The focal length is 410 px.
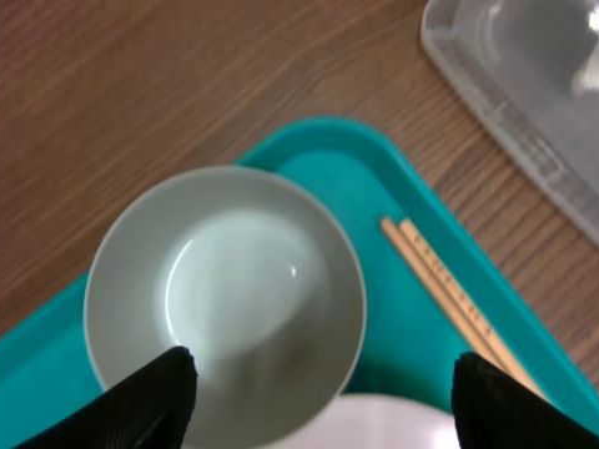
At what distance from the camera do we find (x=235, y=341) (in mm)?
217

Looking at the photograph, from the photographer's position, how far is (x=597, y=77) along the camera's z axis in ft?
0.69

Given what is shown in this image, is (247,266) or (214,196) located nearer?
(214,196)

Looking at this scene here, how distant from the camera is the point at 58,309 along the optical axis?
219mm

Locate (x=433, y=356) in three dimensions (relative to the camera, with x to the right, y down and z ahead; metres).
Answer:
(0.070, 0.069, 0.207)

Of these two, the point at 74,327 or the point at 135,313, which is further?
the point at 74,327

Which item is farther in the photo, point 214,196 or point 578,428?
point 214,196

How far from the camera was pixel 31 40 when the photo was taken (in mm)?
253

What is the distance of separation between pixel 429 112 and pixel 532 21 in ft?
0.24

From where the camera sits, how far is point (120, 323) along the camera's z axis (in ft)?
0.63

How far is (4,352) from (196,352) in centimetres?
10.0

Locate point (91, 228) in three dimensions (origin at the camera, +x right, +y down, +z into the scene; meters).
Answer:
(-0.117, 0.002, 0.237)

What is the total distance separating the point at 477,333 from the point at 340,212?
9.5 centimetres

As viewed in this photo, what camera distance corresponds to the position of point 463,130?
222mm

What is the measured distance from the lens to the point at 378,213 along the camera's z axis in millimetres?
217

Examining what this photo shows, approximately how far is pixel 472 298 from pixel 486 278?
0.01 m

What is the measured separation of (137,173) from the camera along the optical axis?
238mm
